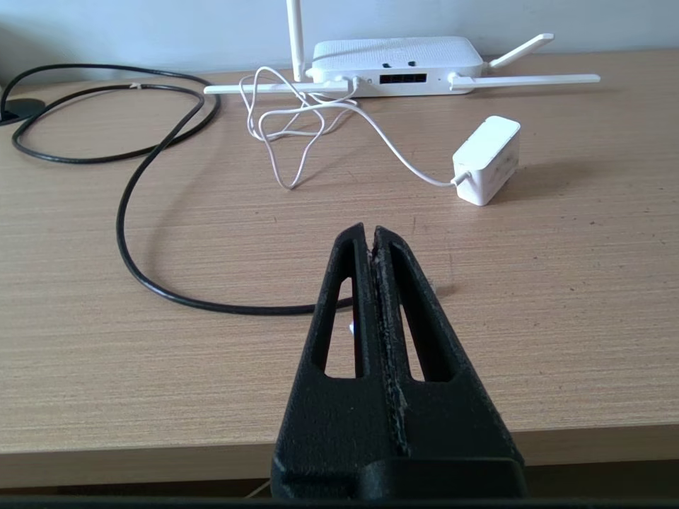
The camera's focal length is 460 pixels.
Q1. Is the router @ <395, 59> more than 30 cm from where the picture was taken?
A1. Yes

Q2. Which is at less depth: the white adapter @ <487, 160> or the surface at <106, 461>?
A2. The surface at <106, 461>

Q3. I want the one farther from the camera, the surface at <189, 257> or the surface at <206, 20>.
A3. The surface at <206, 20>

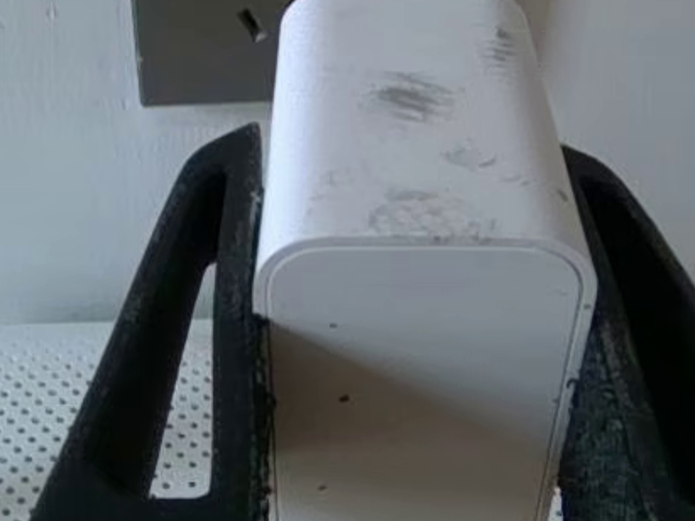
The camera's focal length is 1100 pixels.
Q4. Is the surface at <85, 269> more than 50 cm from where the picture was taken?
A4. No

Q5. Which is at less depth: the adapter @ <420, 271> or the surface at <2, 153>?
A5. The adapter @ <420, 271>

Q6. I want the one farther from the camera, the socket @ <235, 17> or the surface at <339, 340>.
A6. The socket @ <235, 17>

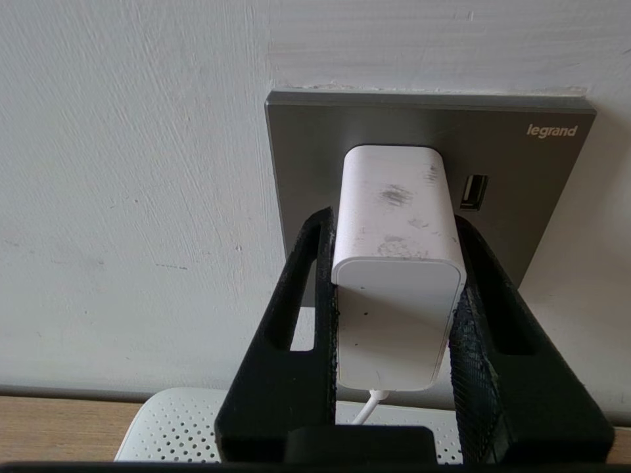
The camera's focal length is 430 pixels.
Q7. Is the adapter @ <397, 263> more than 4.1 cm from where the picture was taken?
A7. Yes

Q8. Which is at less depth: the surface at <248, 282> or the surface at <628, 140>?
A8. The surface at <628, 140>

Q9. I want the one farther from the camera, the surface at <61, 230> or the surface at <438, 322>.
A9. The surface at <61, 230>

